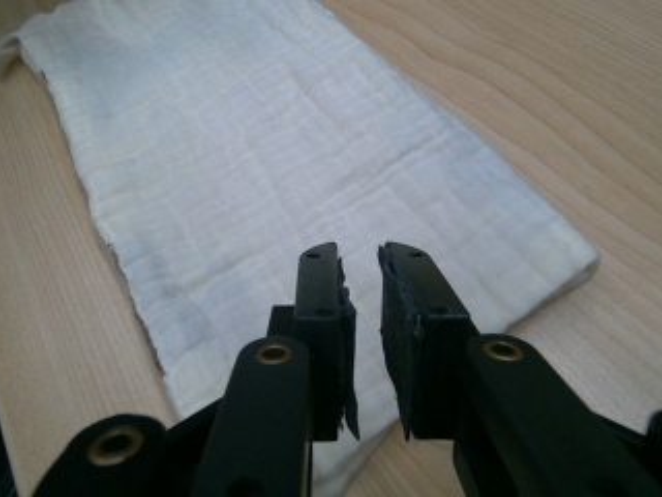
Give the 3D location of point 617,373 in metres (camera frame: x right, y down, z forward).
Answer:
(0.089, 0.039, 0.140)

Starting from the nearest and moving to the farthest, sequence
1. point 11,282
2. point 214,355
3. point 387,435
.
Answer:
point 387,435 < point 214,355 < point 11,282

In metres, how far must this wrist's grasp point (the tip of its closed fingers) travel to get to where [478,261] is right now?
0.068

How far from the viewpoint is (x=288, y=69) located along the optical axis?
22.1cm

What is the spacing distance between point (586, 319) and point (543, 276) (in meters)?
0.019

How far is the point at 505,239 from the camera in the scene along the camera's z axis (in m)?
0.165

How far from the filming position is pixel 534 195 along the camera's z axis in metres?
0.173

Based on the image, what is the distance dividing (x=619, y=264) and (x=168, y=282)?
0.163m

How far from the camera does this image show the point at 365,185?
0.599ft

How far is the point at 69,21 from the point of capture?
260 mm

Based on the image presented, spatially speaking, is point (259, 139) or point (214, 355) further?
point (259, 139)

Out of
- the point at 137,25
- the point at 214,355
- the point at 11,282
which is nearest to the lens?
the point at 214,355

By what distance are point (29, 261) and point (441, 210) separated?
6.59 inches

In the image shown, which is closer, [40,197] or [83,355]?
[83,355]

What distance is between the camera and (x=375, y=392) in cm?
13.0

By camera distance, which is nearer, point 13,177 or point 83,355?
point 83,355

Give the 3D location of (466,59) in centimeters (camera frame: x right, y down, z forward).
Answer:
(6.4, -9.0, 21.3)

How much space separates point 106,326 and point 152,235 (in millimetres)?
40

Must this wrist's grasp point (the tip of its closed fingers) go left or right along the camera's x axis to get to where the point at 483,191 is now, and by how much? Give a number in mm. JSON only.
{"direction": "right", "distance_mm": 53}

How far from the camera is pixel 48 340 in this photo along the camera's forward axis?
0.163 meters

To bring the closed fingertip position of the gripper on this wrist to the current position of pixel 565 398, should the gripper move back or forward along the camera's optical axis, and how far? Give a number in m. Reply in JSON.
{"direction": "back", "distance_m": 0.055}

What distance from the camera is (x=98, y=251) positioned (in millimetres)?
180

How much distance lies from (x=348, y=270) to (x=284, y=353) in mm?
100

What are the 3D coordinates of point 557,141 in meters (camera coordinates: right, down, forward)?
(0.092, -0.043, 0.185)

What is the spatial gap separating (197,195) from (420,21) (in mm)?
144

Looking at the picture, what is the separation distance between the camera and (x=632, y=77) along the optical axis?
198mm

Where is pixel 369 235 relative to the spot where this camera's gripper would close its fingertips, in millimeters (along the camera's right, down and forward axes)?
(8, -12, 59)
